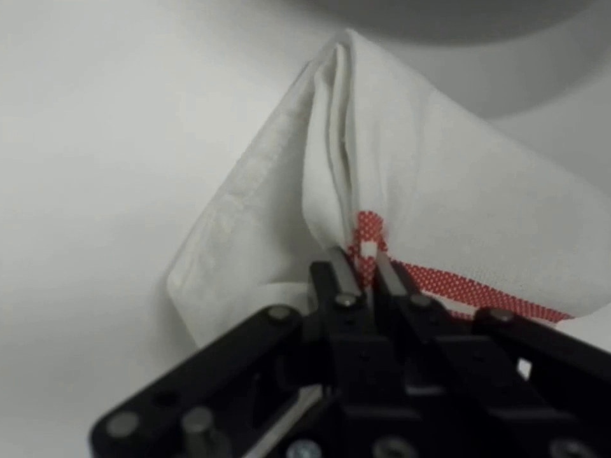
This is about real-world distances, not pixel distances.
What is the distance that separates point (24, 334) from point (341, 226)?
134 millimetres

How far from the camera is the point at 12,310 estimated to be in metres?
0.179

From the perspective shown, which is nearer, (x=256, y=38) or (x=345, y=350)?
(x=345, y=350)

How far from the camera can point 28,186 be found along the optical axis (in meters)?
0.182

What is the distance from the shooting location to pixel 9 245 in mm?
180

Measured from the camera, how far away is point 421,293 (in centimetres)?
14.0

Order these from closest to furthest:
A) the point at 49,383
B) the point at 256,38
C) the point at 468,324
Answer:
1. the point at 468,324
2. the point at 49,383
3. the point at 256,38

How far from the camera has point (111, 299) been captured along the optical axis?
0.622ft

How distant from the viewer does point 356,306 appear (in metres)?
0.128

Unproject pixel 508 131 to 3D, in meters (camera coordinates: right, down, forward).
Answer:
(0.100, -0.048, 0.242)

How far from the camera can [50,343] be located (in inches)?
7.20

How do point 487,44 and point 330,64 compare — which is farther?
point 487,44

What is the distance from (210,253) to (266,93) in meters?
0.077

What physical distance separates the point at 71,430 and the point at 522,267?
194mm

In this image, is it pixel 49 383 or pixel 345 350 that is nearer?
pixel 345 350

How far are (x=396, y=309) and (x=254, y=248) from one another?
79mm

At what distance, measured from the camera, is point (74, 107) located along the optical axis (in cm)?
18.8

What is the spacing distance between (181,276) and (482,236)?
123 millimetres

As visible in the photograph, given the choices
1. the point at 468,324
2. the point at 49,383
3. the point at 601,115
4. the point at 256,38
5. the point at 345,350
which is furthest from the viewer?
the point at 601,115

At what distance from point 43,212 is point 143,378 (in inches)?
3.17

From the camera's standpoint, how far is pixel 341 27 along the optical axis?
22.1 cm

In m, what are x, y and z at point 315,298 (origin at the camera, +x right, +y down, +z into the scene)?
(0.003, 0.021, 0.144)

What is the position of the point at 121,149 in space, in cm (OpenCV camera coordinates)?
(-7.8, -3.4, 19.2)
